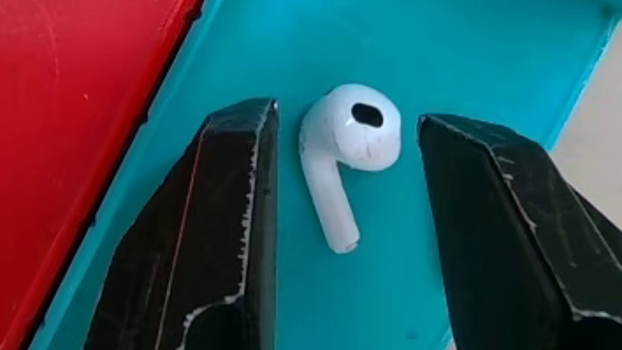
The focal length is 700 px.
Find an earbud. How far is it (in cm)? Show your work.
Location: (354, 129)
Edges: (316, 211), (373, 90)
Span in the image = √((373 - 316)² + (211 - 90)²) = 134 px
Physical span ≈ 2.4 cm
Depth = focal length × physical span / span in the image = 700 × 2.4 / 134 = 12.5 cm
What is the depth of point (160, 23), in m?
0.12
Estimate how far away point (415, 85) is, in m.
0.13
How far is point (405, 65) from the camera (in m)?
0.13
